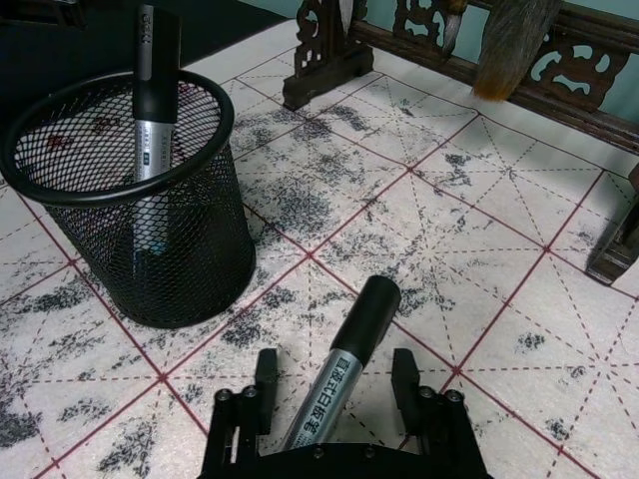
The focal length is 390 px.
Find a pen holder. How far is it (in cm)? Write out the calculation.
Pixel: (190, 261)
Edge pixels: (107, 77), (145, 324)
Span in pixels = √((145 − 107)² + (324 − 77)²) = 250 px
Real span ≈ 12.0 cm
Depth = focal length × real span / span in pixels = 390 × 12.0 / 250 = 18.7 cm
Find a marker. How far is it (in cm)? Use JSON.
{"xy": [343, 352], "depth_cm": 17.9}
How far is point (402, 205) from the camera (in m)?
0.257
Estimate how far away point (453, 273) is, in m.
0.223
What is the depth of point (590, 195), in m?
0.261
